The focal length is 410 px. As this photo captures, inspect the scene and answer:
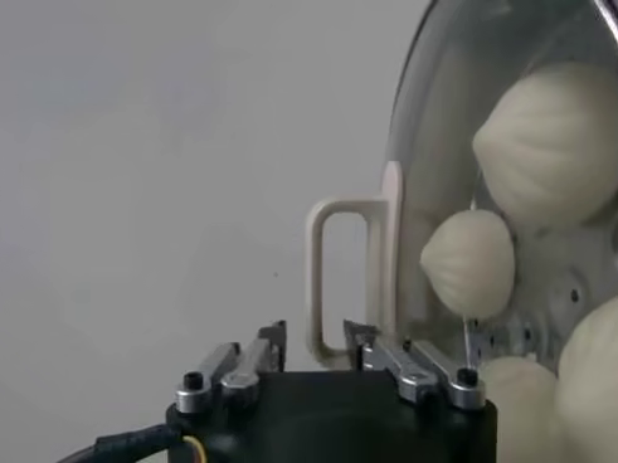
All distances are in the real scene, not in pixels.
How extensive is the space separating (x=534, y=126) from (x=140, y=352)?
547mm

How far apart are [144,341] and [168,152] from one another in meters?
0.259

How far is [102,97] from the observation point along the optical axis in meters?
0.518

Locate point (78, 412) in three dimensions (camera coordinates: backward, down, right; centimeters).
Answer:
(-57.0, 25.6, -32.8)

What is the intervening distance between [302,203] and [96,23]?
1.122ft

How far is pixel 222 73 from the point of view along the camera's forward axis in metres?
0.520

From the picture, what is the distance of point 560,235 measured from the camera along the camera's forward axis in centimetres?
22.5

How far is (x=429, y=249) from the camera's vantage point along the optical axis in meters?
0.300

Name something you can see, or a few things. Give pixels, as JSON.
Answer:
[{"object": "glass lid", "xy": [494, 190]}]

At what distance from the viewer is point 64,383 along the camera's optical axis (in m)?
0.563

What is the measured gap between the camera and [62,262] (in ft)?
1.781

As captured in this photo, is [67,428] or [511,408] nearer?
[511,408]

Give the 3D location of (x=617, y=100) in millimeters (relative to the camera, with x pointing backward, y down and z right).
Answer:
(-180, -56, 132)

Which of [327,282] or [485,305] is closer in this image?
[485,305]

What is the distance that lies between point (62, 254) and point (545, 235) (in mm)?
557

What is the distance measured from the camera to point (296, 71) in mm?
523

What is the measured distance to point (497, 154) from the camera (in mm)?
216

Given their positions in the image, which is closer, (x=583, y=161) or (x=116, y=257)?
(x=583, y=161)
